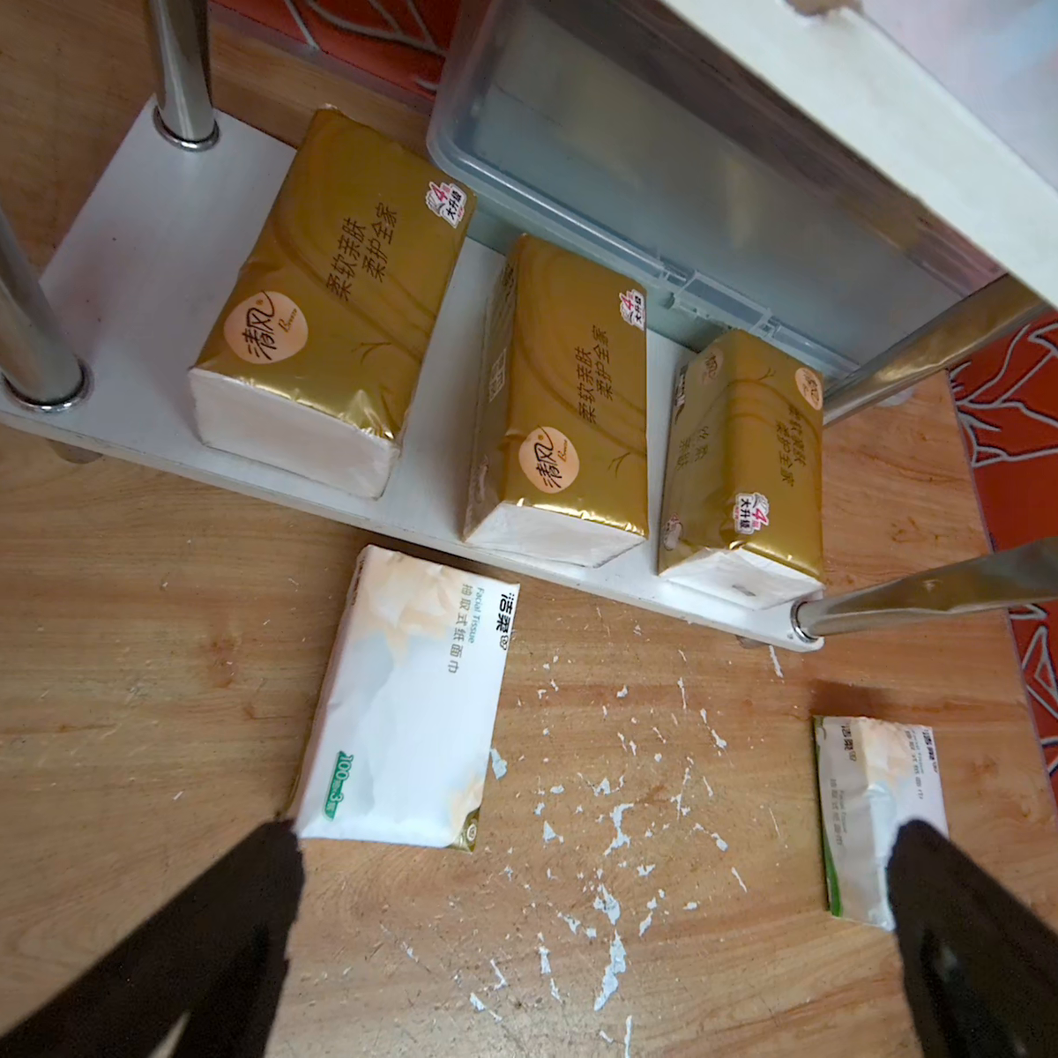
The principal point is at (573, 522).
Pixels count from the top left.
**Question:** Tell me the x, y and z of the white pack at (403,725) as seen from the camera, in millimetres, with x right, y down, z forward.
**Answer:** (-92, 100, 297)

